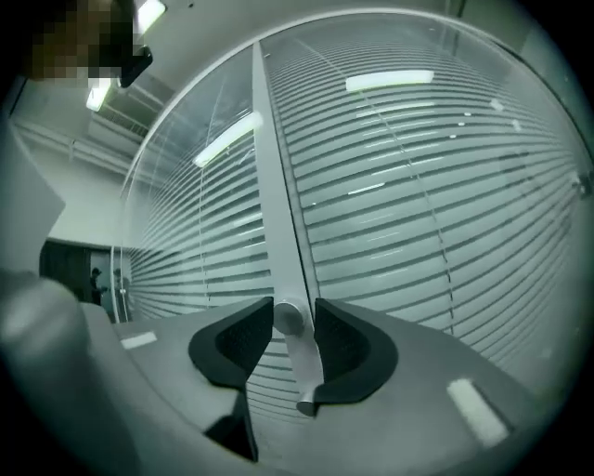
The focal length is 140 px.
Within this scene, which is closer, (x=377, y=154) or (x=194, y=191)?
(x=377, y=154)

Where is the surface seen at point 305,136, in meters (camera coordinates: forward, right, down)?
(0.176, 0.012, -0.140)

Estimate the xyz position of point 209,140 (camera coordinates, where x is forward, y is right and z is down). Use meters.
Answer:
(0.279, -0.221, -0.235)

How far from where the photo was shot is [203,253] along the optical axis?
0.746 feet

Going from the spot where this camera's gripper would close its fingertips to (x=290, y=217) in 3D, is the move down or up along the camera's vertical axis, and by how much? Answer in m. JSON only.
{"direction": "up", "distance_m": 0.070}

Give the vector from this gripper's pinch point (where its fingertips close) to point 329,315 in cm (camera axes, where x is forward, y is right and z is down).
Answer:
(-3.0, 2.7, -0.4)

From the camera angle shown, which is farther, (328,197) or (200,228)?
(200,228)

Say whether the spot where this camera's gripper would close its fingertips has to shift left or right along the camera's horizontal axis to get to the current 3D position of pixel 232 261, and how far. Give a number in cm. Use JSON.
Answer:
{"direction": "left", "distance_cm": 9.1}

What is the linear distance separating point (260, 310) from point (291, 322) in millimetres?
42

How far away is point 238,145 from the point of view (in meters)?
0.233

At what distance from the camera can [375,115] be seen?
14.4 centimetres

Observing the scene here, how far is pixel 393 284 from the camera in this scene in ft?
0.392

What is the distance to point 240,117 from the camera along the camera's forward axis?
0.812ft

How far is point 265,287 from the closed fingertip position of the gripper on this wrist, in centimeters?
7.8

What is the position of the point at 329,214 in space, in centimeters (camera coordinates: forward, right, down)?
(15.1, 3.6, -2.2)

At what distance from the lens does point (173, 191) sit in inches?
12.29

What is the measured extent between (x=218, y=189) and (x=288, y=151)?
14.8cm

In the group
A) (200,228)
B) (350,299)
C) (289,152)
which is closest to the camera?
(350,299)

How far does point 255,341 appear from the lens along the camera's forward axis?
0.074 m

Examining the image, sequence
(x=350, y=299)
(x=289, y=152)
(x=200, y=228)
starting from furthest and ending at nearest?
(x=200, y=228) > (x=289, y=152) > (x=350, y=299)

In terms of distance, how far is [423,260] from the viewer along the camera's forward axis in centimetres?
11.1

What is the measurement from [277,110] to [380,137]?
0.595 feet

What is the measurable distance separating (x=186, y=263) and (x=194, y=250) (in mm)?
44

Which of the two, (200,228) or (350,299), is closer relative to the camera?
(350,299)

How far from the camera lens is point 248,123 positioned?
0.235 metres

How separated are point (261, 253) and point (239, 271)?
0.154 feet
